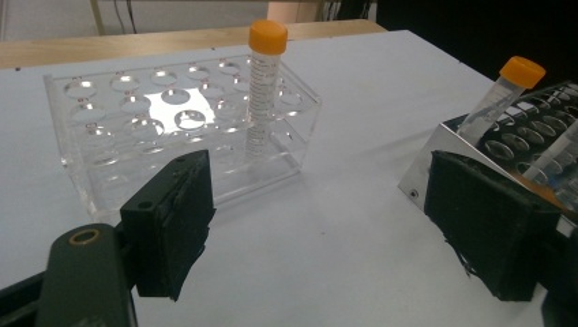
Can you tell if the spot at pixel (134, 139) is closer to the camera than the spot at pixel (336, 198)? yes
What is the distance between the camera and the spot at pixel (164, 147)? 15.9 cm
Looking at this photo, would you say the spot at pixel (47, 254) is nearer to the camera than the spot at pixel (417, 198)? yes
